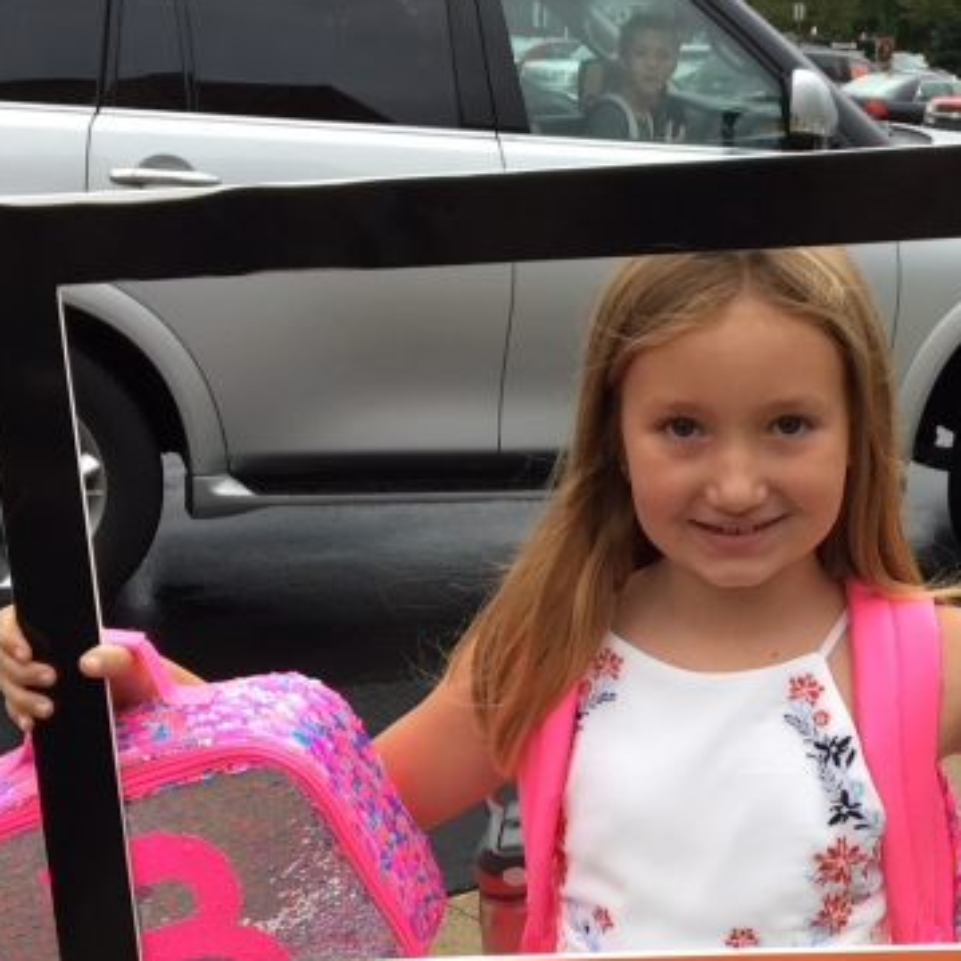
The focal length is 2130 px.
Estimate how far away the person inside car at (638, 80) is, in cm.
576.2
